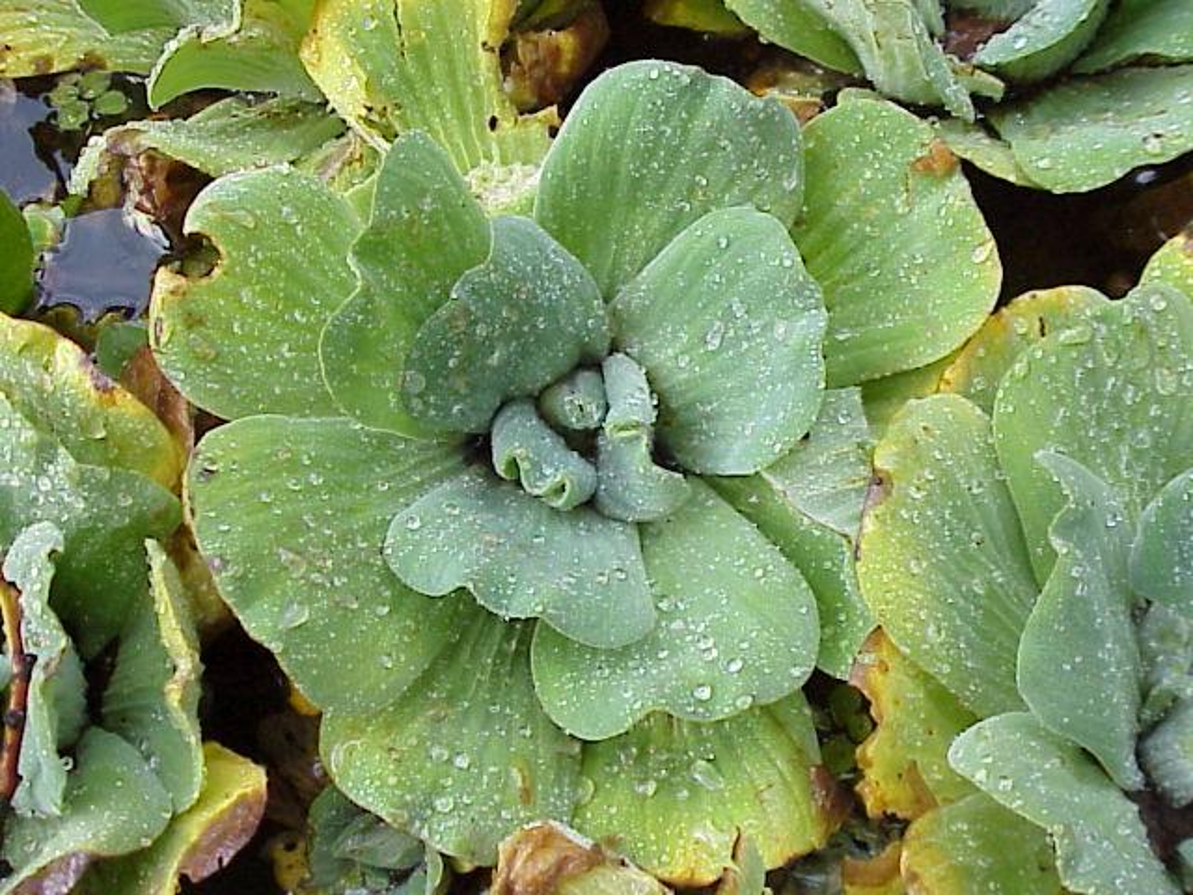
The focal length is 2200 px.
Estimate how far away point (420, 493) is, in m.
0.50
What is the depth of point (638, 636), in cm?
47.2
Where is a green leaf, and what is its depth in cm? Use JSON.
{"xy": [1085, 627], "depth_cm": 44.4}
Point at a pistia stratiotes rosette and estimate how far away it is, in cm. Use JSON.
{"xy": [569, 457], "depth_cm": 49.0}
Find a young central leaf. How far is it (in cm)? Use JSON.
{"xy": [506, 330], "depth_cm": 48.9}
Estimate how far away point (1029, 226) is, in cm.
59.8
